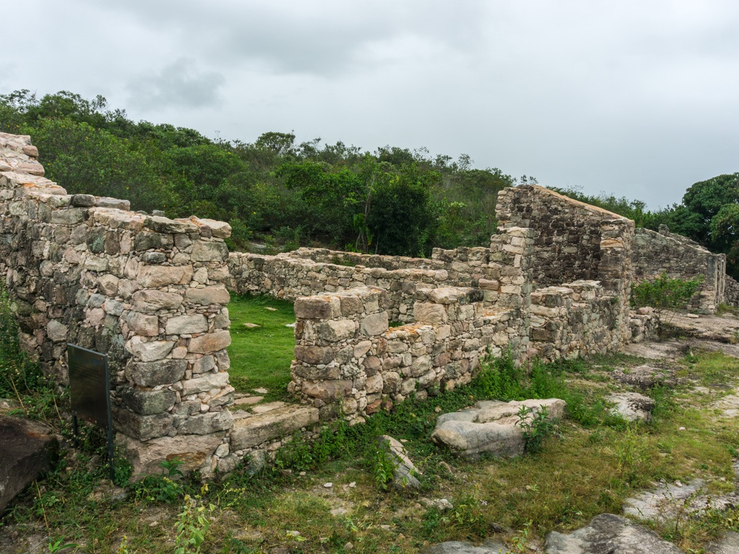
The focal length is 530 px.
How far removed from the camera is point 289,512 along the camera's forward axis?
15.5 feet

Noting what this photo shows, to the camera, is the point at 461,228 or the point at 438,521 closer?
the point at 438,521

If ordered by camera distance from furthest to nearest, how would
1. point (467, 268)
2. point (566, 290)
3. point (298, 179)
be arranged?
point (298, 179), point (467, 268), point (566, 290)

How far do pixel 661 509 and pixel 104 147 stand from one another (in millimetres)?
17207

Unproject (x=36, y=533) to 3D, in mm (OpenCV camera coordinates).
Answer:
(-2593, 1997, 4142)

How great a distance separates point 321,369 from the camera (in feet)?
20.4

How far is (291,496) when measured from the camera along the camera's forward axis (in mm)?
5052

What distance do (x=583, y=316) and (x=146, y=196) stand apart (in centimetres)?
1436

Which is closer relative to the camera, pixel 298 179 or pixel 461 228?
pixel 298 179

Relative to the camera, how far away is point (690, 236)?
33.5m

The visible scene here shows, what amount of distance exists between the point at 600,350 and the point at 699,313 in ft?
40.3

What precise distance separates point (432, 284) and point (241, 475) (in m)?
7.51

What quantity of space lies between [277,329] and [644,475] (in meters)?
6.74

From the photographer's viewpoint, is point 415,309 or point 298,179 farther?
point 298,179

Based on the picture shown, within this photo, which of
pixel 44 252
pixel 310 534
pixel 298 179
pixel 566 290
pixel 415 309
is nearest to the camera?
pixel 310 534

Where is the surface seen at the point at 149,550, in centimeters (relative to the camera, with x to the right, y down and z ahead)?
(-165, 205, 399)

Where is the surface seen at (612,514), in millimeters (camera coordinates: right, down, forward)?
(2373, 2321, 5183)

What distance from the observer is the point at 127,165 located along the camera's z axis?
17.4 m

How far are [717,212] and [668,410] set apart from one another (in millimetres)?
29616

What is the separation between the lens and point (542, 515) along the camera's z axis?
16.9ft

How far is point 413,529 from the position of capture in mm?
4773

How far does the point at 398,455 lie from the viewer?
226 inches

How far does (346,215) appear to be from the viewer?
970 inches
